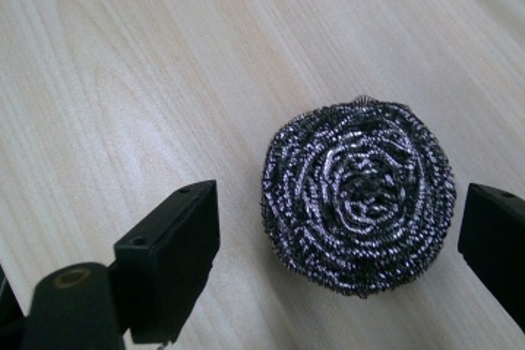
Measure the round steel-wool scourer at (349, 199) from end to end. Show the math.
Physical size ≈ 5.5 cm
Opposite edges: (265, 225), (449, 170)
Apparent size = √((449 - 265)² + (225 - 170)²) = 192 px
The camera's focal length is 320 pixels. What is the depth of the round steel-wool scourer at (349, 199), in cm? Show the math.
Distance = focal length × physical size / apparent size = 320 × 5.5 / 192 = 9.2 cm
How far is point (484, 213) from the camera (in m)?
0.082
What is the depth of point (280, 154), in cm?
9.0
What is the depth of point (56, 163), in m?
0.129
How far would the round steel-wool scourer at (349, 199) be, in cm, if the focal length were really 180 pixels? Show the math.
Distance = focal length × physical size / apparent size = 180 × 5.5 / 192 = 5.2 cm
